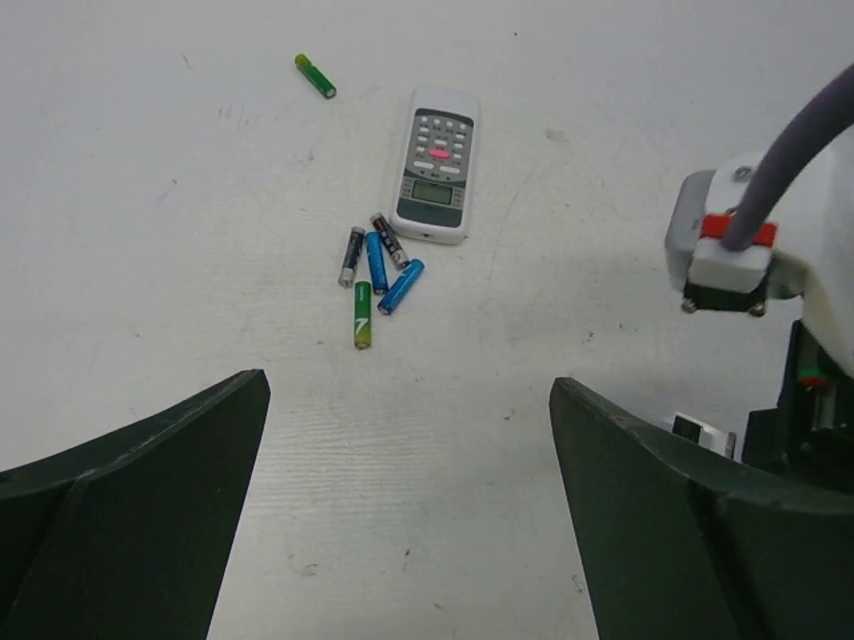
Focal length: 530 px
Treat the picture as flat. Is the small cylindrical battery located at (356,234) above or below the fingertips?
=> Above.
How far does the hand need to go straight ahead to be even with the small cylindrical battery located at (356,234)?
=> ~0.188 m.
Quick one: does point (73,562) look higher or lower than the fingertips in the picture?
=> Lower.
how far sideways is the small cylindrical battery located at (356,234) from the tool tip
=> 0.043 m to the left.
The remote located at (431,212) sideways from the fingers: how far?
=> 0.007 m to the right.
